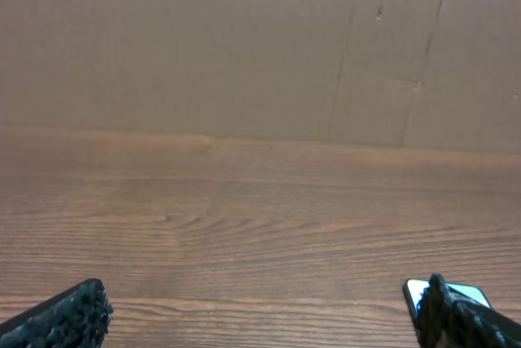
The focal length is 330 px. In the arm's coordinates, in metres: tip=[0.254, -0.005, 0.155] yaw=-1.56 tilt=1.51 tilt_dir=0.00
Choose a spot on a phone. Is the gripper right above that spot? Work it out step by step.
Phone: pixel (414, 286)
Spot straight below the gripper: below the image
Gap right in the image ≈ 0.157 m
Gap up in the image ≈ 0.157 m
Image right, in the arm's axes = (cos(yaw), sin(yaw)) = (cos(-1.56), sin(-1.56)) = (0.011, -1.000)
Image up, in the arm's axes = (-sin(yaw), cos(yaw)) = (1.000, 0.011)
Move = gap right × image right + gap up × image up = 0.157 × (0.011, -1.000) + 0.157 × (1.000, 0.011) = (0.159, -0.155) m
Target = tip + move = (0.254, -0.005) + (0.159, -0.155) = (0.413, -0.160) m
Length of the move = √(0.159² + (-0.155)²) = 0.222 m
Lined up (within 0.02 m)? 0.222 ≥ 0.02, so no
